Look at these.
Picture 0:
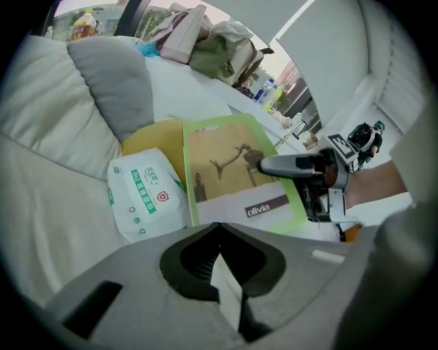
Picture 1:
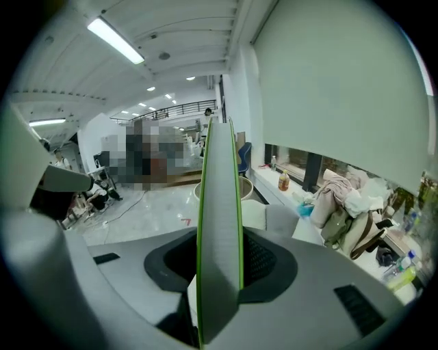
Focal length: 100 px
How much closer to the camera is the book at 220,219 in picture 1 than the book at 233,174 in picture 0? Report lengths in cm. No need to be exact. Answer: 7 cm
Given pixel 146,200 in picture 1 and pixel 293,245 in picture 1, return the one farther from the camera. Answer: pixel 146,200 in picture 1
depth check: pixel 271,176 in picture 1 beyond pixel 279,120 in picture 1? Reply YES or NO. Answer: YES
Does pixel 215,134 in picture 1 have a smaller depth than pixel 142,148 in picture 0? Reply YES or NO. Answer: YES
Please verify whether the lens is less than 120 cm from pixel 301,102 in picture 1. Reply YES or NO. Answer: YES
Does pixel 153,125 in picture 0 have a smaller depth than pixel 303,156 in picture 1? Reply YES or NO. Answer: YES
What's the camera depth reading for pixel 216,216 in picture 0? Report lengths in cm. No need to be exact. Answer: 13 cm
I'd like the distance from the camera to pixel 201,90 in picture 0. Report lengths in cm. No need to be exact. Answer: 33 cm
